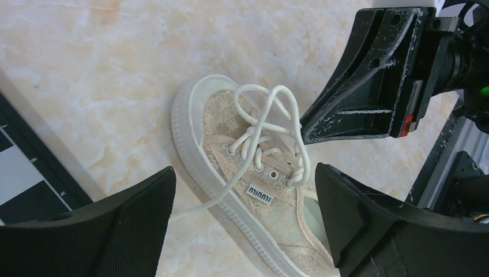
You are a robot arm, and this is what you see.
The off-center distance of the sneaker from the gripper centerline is 4 mm left.
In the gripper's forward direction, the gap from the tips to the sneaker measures 38 mm.
